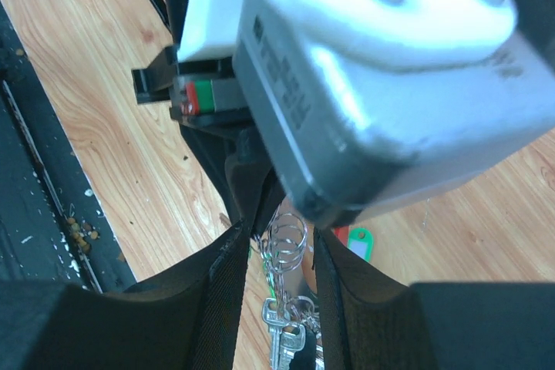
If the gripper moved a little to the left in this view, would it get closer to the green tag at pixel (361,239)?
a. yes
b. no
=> b.
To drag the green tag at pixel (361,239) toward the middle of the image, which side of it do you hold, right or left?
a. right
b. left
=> b.
